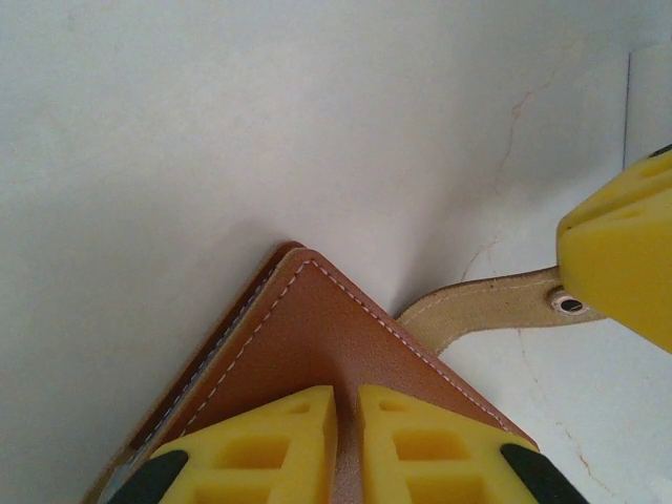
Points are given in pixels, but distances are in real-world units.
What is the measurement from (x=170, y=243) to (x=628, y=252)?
93 mm

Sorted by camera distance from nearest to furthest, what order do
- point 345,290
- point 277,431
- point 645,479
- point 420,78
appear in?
point 277,431
point 345,290
point 420,78
point 645,479

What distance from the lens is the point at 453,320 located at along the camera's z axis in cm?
11.3

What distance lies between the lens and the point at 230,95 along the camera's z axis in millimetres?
94

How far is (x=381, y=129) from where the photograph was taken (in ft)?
0.375

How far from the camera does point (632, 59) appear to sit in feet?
0.567

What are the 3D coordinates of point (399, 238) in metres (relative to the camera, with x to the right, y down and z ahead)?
(0.018, -0.004, 0.119)

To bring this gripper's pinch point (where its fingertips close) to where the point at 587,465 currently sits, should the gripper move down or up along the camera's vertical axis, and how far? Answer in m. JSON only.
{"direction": "down", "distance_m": 0.055}

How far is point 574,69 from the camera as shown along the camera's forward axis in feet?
0.506

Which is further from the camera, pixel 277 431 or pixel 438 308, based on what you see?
pixel 438 308

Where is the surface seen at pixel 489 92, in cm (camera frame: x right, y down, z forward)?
(5.0, -5.2, 13.4)

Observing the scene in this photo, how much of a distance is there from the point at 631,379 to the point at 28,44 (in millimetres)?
239

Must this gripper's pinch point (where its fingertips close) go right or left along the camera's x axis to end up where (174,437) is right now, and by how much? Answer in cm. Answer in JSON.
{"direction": "left", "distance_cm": 3.2}

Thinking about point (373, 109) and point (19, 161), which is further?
point (373, 109)

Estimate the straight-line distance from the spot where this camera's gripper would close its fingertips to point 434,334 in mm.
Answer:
36

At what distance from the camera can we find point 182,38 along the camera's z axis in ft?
0.291

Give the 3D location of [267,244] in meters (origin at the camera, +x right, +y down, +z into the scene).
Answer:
(-0.017, -0.002, 0.100)

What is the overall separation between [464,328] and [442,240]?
0.091 feet

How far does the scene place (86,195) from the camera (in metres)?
0.082

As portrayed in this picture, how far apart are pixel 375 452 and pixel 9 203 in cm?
7.9

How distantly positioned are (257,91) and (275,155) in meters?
0.015

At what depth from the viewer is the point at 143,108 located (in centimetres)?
8.6

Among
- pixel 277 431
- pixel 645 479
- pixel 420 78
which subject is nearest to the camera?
pixel 277 431

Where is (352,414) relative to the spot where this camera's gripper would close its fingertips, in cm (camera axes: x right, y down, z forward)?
(0.2, 0.3, 0.2)

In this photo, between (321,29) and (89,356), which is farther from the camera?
(321,29)

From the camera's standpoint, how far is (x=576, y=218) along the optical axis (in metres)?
0.095

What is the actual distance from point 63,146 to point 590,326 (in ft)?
0.613
